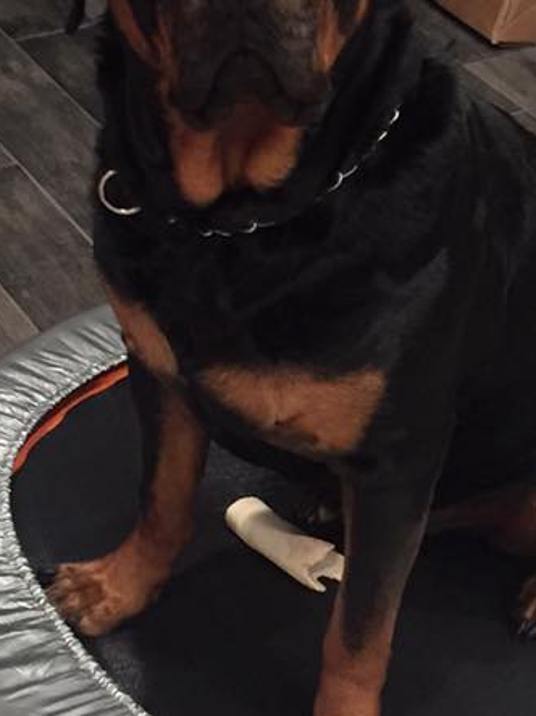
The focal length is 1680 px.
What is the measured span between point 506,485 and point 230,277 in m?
0.43

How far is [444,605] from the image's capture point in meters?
1.71

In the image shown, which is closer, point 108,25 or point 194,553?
point 108,25

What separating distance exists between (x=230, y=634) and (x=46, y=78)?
5.52 feet

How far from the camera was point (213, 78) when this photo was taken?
1261mm

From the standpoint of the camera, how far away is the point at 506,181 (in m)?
1.51

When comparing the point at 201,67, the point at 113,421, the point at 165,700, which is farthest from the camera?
the point at 113,421

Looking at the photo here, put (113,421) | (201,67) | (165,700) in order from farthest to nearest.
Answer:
(113,421), (165,700), (201,67)

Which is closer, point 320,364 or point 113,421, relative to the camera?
point 320,364

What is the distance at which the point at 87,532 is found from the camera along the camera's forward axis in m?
1.79

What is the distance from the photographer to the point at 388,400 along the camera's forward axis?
1.35m

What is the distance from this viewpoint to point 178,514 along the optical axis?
1657mm

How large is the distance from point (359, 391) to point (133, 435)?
63 cm

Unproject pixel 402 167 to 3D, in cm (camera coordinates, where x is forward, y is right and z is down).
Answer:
(138, 11, -16)

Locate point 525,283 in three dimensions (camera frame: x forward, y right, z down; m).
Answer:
(1.53, 0.24, -0.07)

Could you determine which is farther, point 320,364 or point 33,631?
point 33,631

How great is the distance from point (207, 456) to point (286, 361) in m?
0.52

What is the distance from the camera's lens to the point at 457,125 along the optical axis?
1.42 m

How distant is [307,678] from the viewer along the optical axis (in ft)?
5.35

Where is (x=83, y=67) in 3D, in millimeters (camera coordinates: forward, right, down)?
(3139, -342, -538)

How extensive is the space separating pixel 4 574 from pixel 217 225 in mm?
516

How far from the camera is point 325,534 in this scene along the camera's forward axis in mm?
1791

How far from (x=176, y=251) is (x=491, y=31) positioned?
75.5 inches
